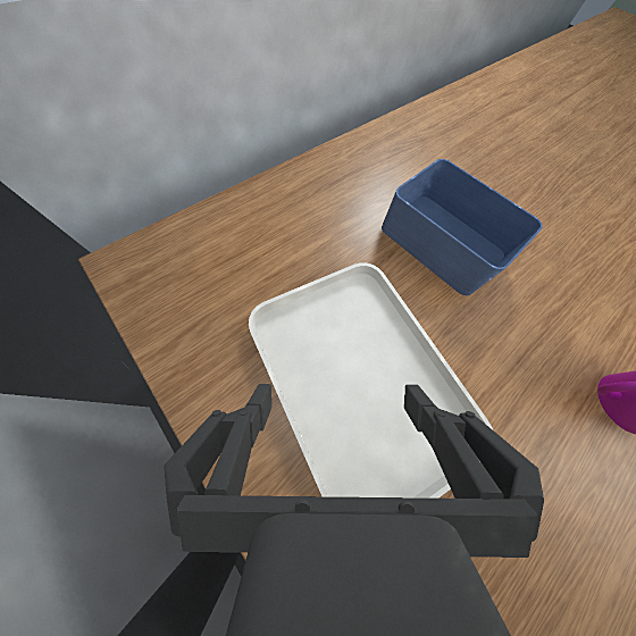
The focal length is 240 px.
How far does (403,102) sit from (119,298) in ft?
2.980

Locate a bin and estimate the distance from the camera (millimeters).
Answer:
(463, 219), 434 millimeters

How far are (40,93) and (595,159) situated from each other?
3.255 feet

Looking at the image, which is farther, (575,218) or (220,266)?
(575,218)

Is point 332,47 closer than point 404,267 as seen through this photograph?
No

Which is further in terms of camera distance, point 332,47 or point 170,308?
point 332,47

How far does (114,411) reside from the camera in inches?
28.56

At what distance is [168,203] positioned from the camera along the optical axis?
50.6 cm

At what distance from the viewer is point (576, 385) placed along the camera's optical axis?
0.335m

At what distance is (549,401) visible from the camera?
1.065 ft

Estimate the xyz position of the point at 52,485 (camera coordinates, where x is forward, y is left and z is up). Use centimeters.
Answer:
(44.4, 48.3, -30.5)

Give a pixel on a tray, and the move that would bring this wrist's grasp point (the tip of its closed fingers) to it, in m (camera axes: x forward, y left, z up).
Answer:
(357,383), offset (0.145, -0.037, -0.030)

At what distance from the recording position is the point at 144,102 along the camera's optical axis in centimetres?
37.1

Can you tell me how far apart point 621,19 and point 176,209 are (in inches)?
65.29

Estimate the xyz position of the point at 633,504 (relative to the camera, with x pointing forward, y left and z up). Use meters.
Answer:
(0.283, -0.366, -0.217)

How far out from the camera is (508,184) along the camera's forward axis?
490 mm

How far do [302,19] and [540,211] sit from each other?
550mm

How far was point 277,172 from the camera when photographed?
0.466 metres

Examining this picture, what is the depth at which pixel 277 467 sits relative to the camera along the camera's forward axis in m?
0.278
